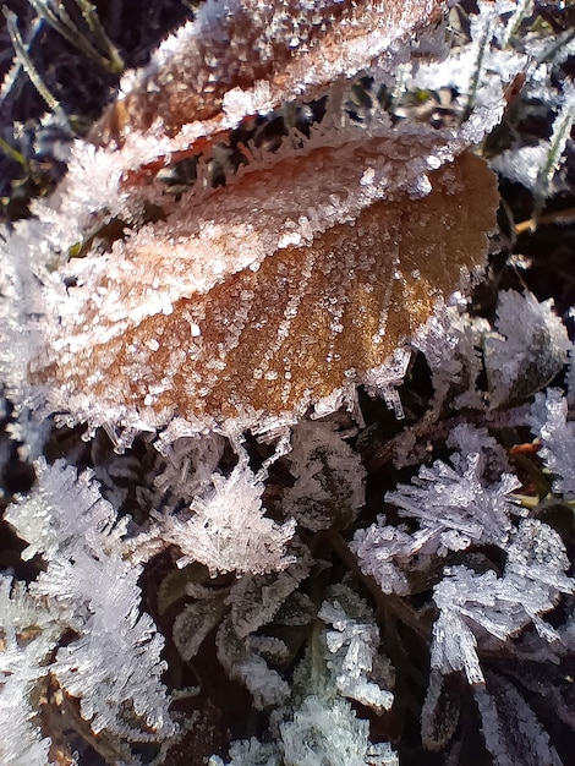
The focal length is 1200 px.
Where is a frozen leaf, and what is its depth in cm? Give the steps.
Position in the image: (231, 290)
Opposite edges: (37, 382), (496, 195)
Size in the image = √((496 - 37)² + (382 - 195)²) = 496 px
Actual size ≈ 4.7 cm
Distance = focal length · actual size / size in the image = 1200 · 4.7 / 496 = 11.4 cm
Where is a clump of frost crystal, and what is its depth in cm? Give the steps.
Position in the image: (441, 513)
Opposite edges: (365, 573), (499, 459)
Size in the image = √((499 - 365)² + (573 - 459)²) = 176 px
Actual size ≈ 1.8 cm
Distance = focal length · actual size / size in the image = 1200 · 1.8 / 176 = 12.3 cm
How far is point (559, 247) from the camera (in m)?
0.146
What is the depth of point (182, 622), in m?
0.130
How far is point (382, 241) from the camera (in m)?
0.114
